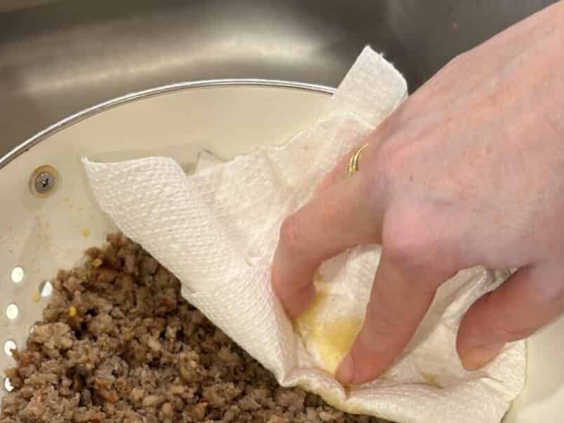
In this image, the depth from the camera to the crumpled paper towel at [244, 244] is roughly 43cm.
